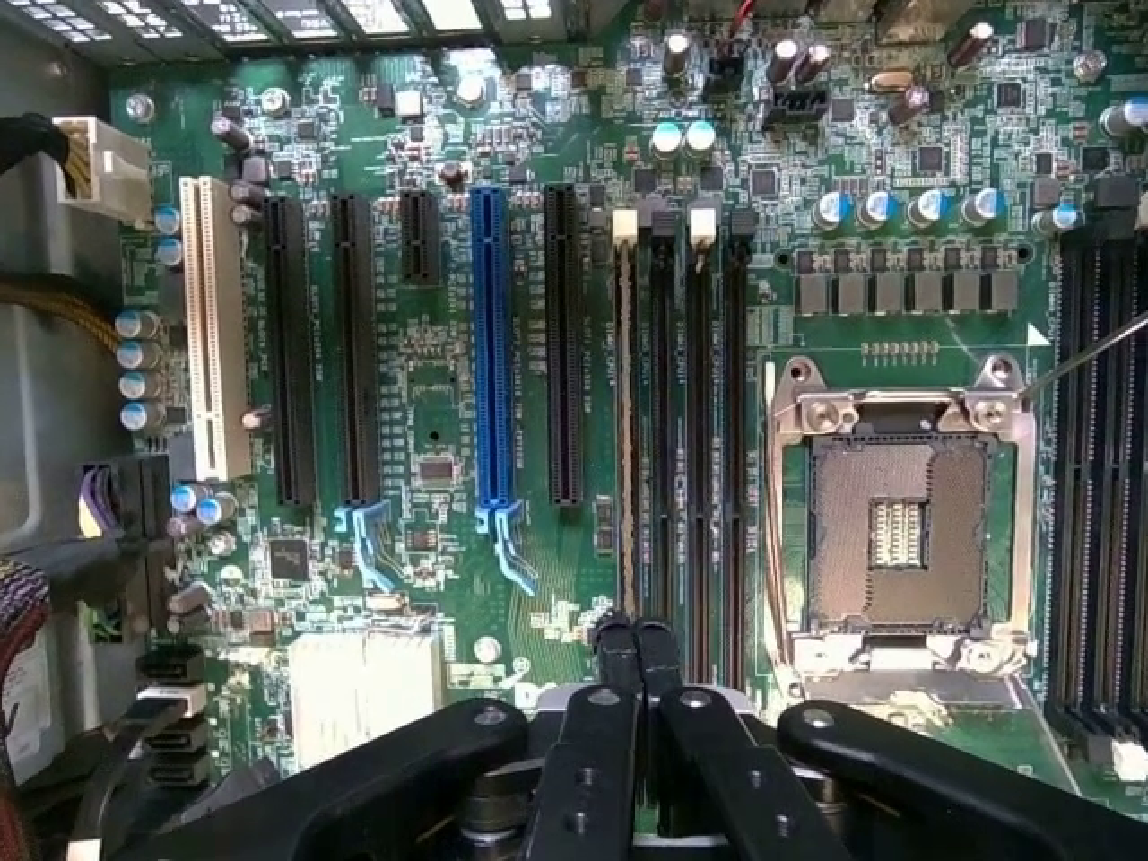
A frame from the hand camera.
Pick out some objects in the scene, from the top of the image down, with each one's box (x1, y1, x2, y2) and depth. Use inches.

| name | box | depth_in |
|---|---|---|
| cylindrical capacitor | [947, 22, 994, 68] | 7.3 |
| cylindrical capacitor | [766, 39, 800, 84] | 7.3 |
| cylindrical capacitor | [793, 43, 831, 84] | 7.3 |
| cylindrical capacitor | [888, 86, 931, 126] | 7.3 |
| cylindrical capacitor | [210, 115, 253, 152] | 7.8 |
| cylindrical capacitor | [651, 122, 683, 160] | 7.6 |
| white expansion slot | [179, 176, 251, 481] | 7.8 |
| black expansion slot | [544, 185, 583, 506] | 7.7 |
| cylindrical capacitor | [906, 188, 947, 230] | 7.4 |
| cylindrical capacitor | [961, 188, 1003, 228] | 7.4 |
| cylindrical capacitor | [856, 190, 895, 230] | 7.5 |
| cylindrical capacitor | [811, 192, 848, 231] | 7.5 |
| black expansion slot | [330, 194, 382, 506] | 7.9 |
| black expansion slot | [264, 197, 317, 506] | 8.2 |
| cylindrical capacitor | [1031, 204, 1083, 239] | 7.4 |
| cylindrical capacitor | [117, 341, 163, 370] | 8.2 |
| cylindrical capacitor | [118, 371, 165, 400] | 8.2 |
| cylindrical capacitor | [120, 400, 167, 432] | 8.2 |
| cylindrical capacitor | [196, 491, 239, 526] | 8.3 |

